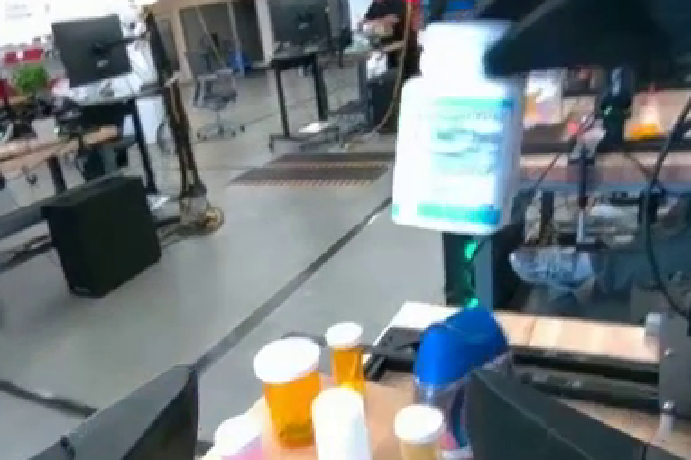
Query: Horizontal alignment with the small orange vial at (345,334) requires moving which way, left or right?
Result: right
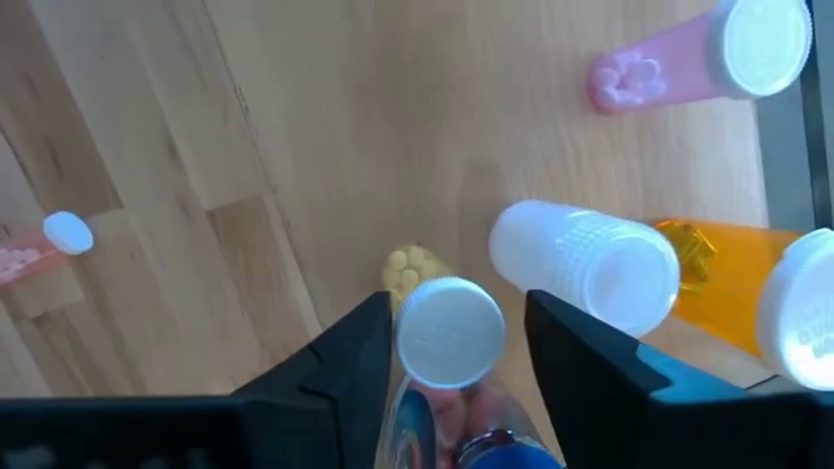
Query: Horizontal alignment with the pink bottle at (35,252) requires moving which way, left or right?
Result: left
